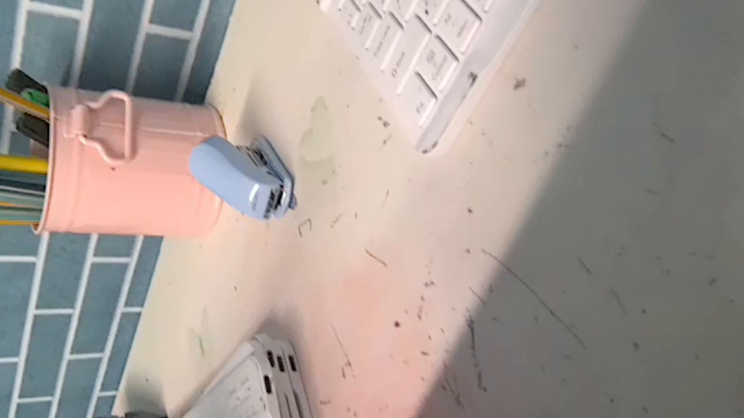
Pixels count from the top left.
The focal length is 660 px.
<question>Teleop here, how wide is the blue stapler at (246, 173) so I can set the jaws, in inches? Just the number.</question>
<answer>2.4</answer>
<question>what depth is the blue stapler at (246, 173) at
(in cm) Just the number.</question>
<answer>36.2</answer>
